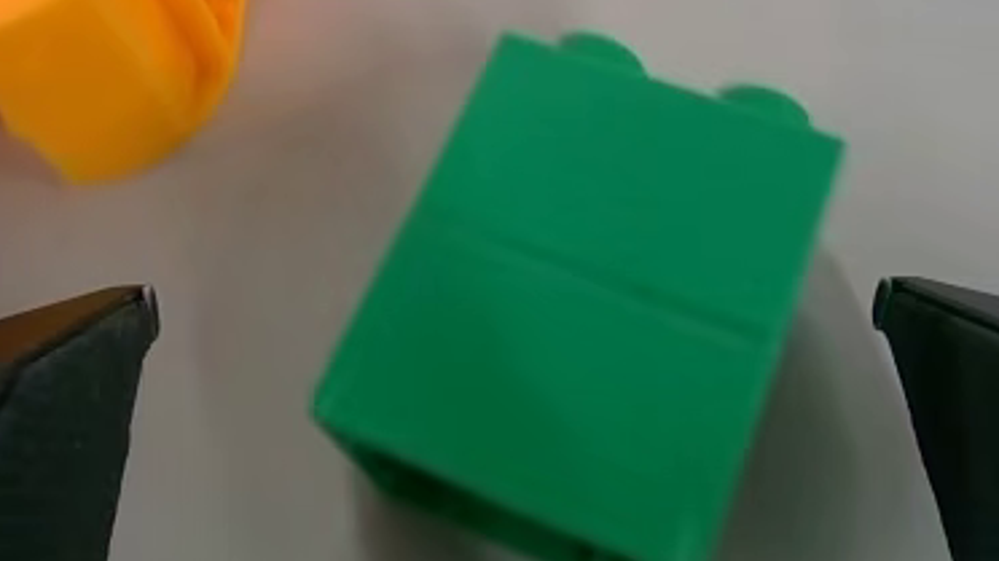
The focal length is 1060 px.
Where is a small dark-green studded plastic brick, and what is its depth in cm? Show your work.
Location: (578, 318)
Opposite edges: (411, 211), (771, 380)
Size in pixels = sqrt((771 - 411)**2 + (380 - 211)**2) = 398 px
Actual size ~ 3.2 cm
Depth = focal length * actual size / size in pixels = 1060 * 3.2 / 398 = 8.5 cm
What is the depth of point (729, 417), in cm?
8.1
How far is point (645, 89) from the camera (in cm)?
9.4
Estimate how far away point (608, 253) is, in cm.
8.7
